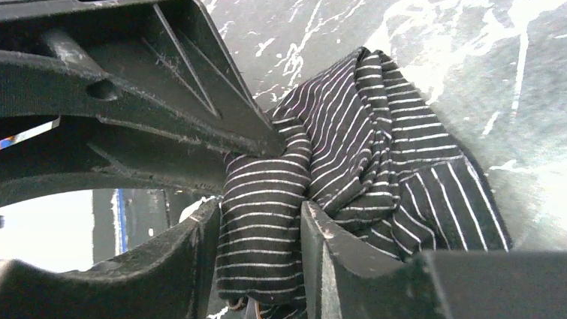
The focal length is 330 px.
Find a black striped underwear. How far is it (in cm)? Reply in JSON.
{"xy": [374, 161], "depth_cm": 12.6}
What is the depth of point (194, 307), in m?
0.098
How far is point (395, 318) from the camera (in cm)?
4.5
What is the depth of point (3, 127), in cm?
11.8
